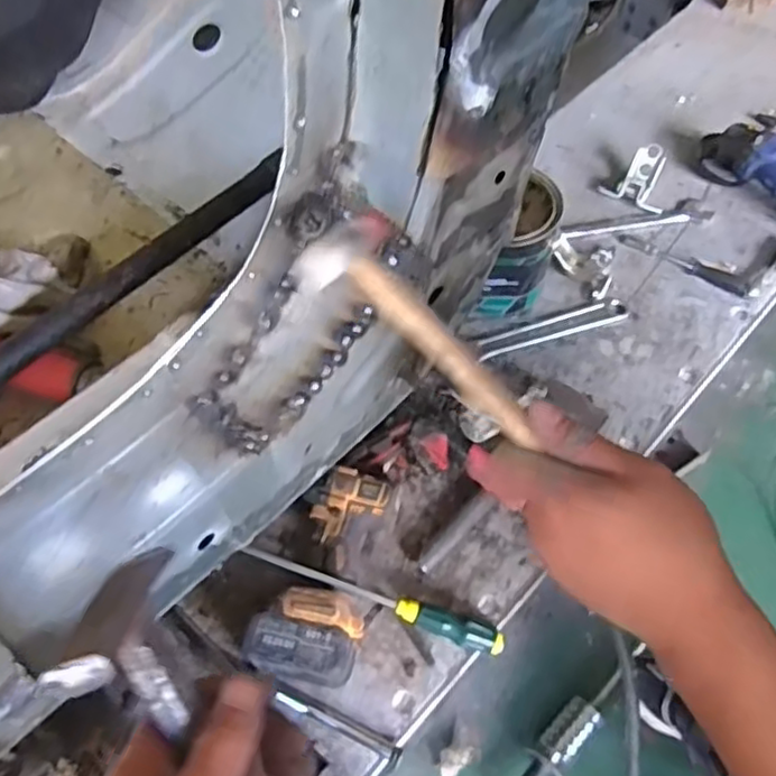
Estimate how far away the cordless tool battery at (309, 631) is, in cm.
82.2
